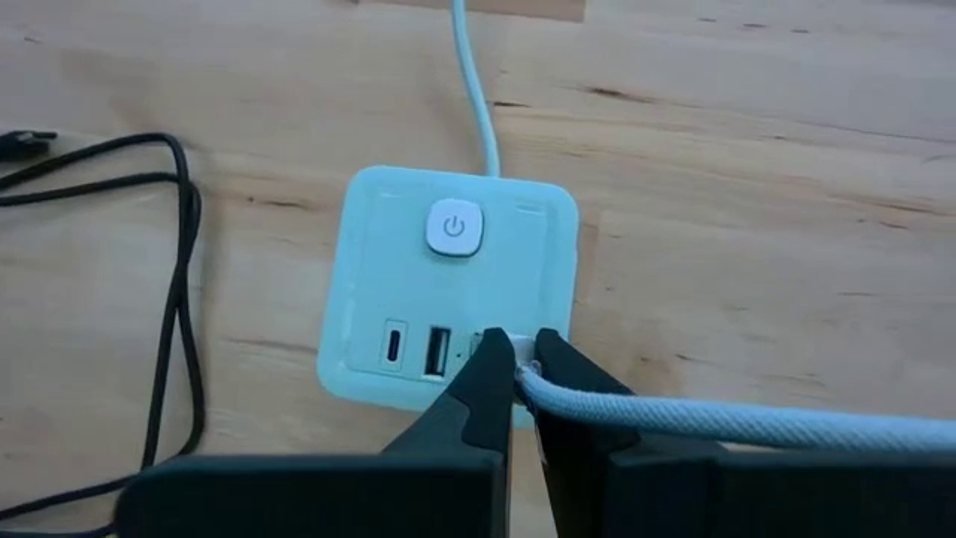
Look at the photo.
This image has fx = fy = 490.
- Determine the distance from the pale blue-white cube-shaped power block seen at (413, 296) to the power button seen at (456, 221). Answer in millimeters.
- Best guess: 23mm.
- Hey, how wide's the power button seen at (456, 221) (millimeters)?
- Something like 15mm.
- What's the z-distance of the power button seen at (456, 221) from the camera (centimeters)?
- Around 12.8cm.
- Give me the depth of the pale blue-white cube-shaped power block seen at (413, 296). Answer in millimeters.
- Close to 129mm.
